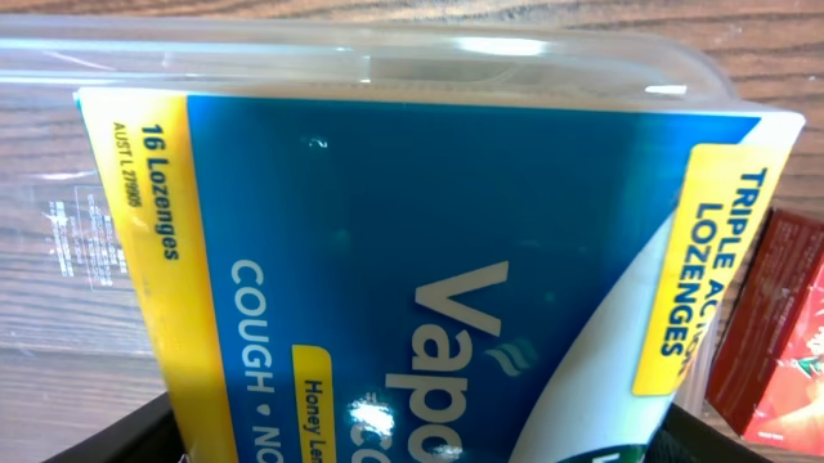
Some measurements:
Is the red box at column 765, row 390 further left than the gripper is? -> Nope
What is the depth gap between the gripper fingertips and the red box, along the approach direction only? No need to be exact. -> 4 centimeters
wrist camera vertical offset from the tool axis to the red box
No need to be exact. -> Down by 5 centimeters
